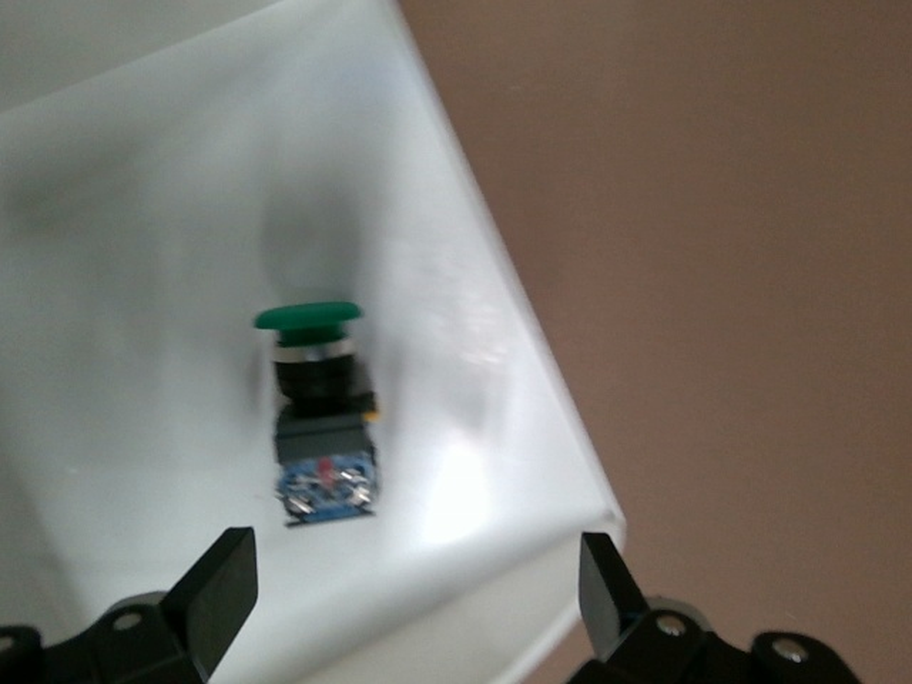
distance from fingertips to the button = 6.5 centimeters
